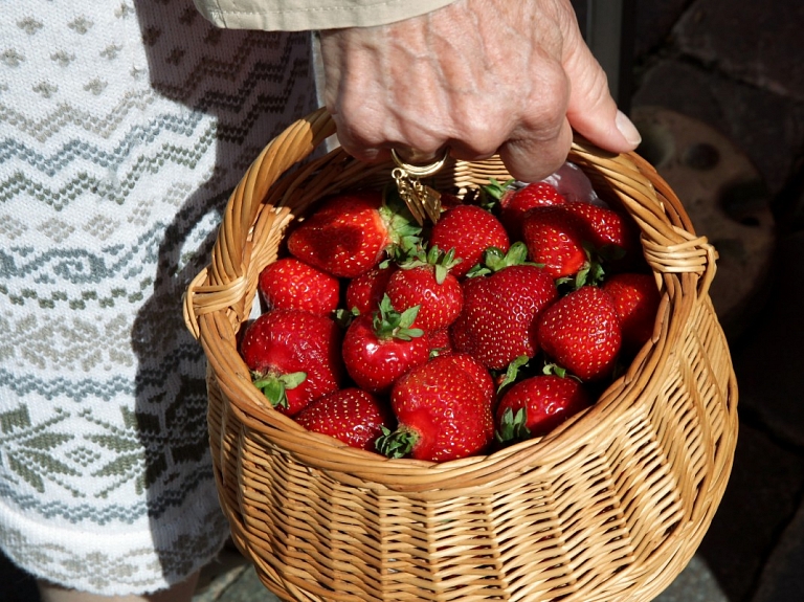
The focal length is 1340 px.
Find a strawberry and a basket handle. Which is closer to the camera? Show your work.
Strawberry: at (350, 233), depth ~ 49.4 cm
Basket handle: at (242, 221), depth ~ 44.3 cm
Depths: 44.3 < 49.4
Closer: basket handle
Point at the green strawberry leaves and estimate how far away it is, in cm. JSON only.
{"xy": [432, 261], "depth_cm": 49.3}
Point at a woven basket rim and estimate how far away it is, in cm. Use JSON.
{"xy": [507, 456], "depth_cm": 40.0}
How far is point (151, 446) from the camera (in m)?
0.514
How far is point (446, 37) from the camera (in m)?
0.390
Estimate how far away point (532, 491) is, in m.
0.406
